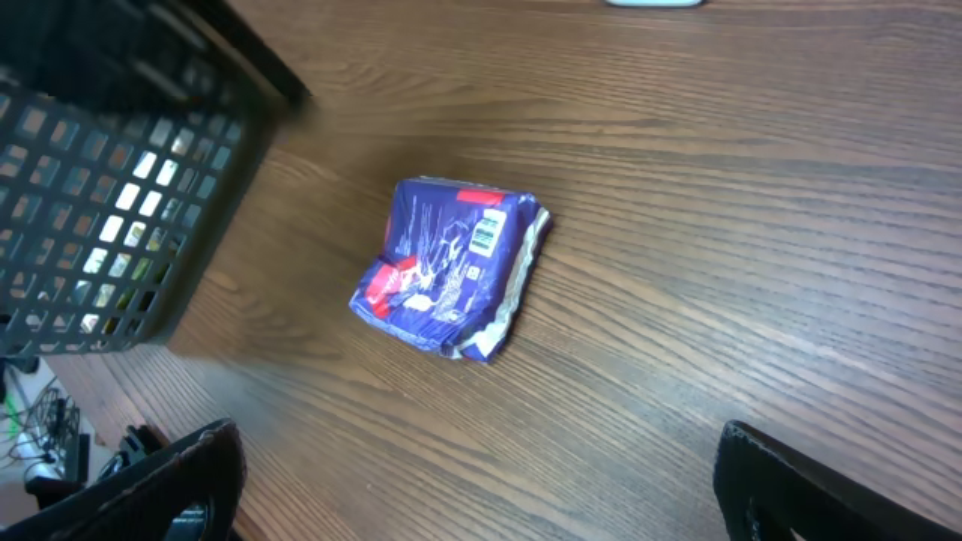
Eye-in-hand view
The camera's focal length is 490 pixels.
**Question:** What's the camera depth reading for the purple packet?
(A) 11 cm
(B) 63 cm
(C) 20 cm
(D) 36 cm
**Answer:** D

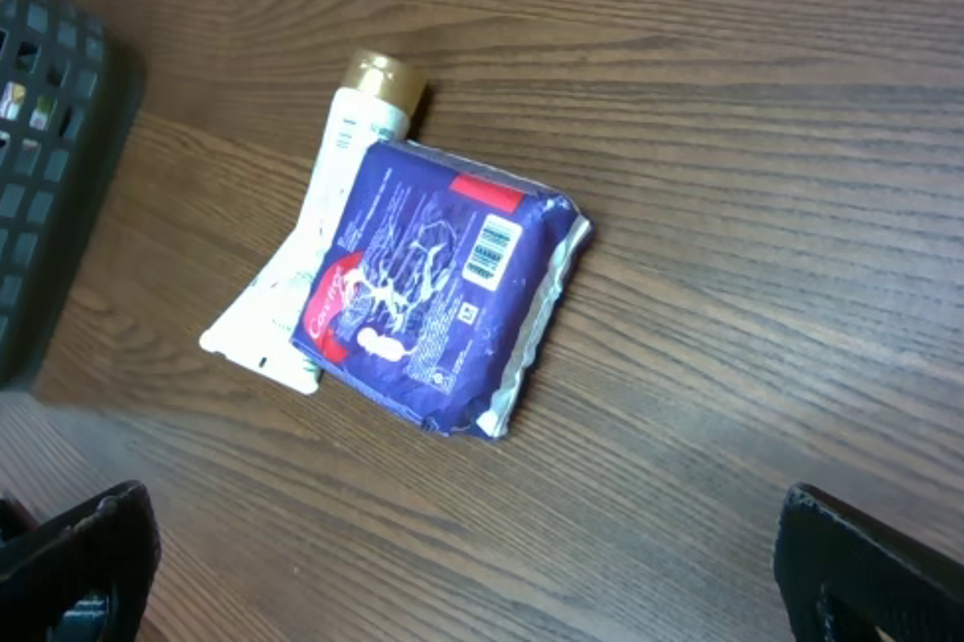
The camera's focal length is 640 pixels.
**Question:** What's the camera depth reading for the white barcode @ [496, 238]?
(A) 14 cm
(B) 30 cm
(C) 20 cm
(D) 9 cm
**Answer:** B

